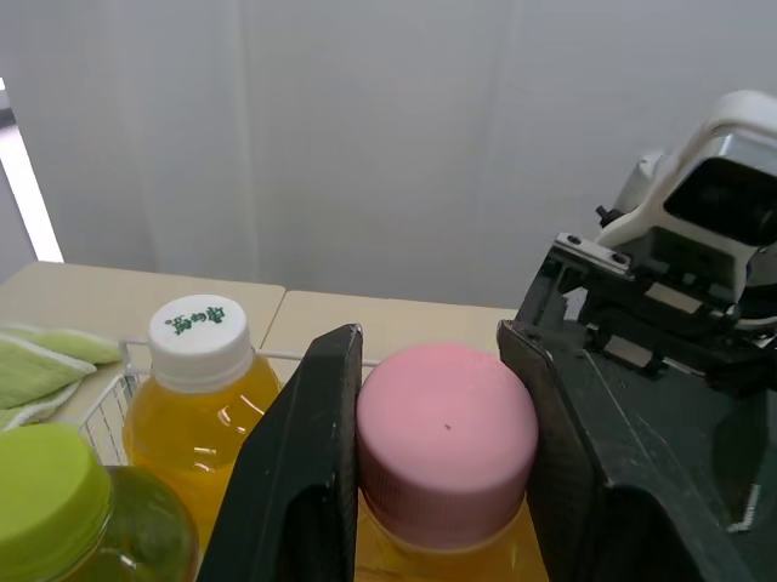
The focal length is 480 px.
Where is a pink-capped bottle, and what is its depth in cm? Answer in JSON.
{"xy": [446, 421], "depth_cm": 7.5}
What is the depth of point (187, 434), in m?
0.158
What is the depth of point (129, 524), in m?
0.130
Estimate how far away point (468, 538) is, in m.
0.076
